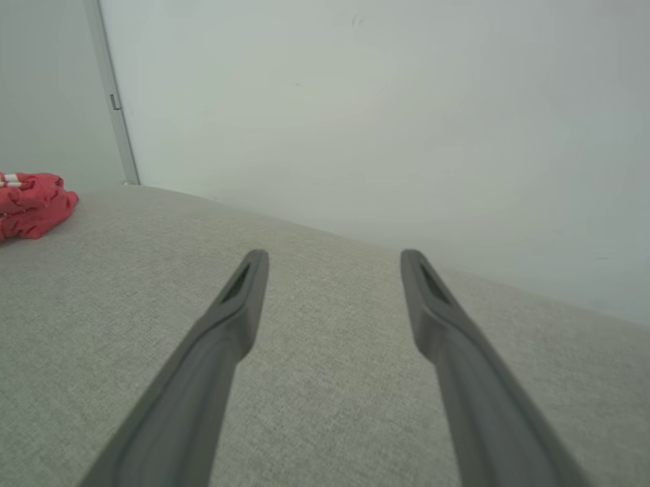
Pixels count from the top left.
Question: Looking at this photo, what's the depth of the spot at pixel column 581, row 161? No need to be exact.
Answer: About 39 centimetres

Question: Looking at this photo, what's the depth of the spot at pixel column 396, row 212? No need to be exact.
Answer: About 55 centimetres

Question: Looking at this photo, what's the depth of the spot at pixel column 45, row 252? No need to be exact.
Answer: About 33 centimetres

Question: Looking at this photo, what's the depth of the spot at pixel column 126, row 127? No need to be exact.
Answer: About 87 centimetres

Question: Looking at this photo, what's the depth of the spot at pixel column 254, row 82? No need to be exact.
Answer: About 61 centimetres

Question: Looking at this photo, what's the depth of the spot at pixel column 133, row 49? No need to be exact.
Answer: About 74 centimetres

